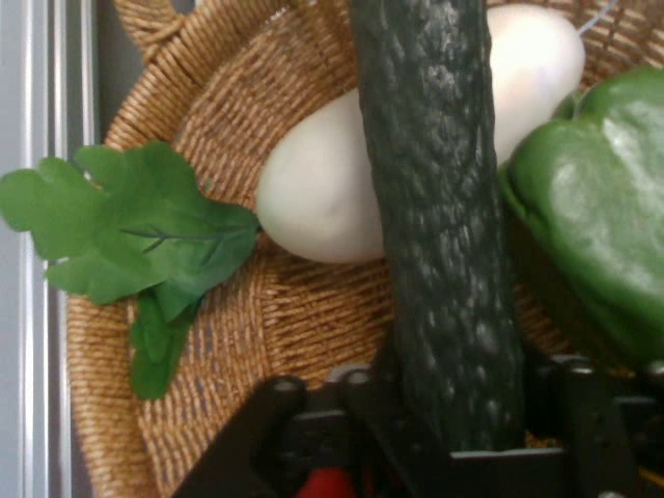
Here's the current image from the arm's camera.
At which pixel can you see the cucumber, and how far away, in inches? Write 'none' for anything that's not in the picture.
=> [441, 208], 5.4 in
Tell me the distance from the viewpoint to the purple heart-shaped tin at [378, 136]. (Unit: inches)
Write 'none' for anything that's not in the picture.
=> none
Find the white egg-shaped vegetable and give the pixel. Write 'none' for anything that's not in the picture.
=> [322, 202]
